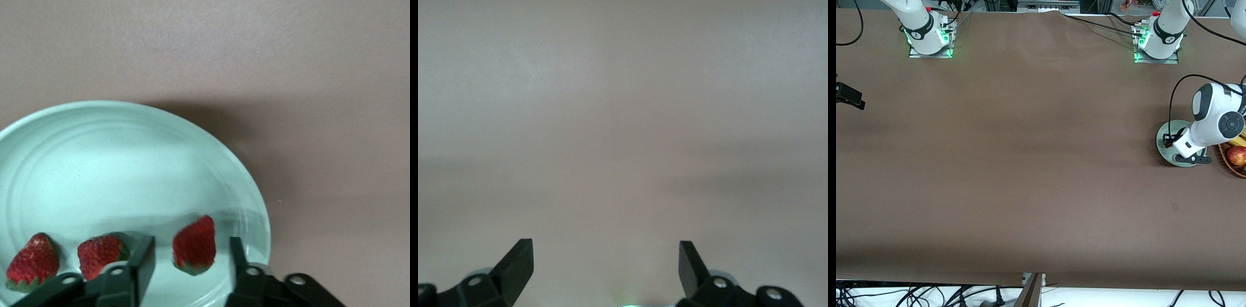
Is the plate at (x=116, y=165) on the gripper's right or left side? -> left
The plate at (x=116, y=165) relative to the end effector axis, up/down, as seen from the wrist camera? -> up: 5.5 centimeters
find the forward offset of the plate at (x=116, y=165) from the fingertips along the gripper's pointing direction -> 0.6 centimeters
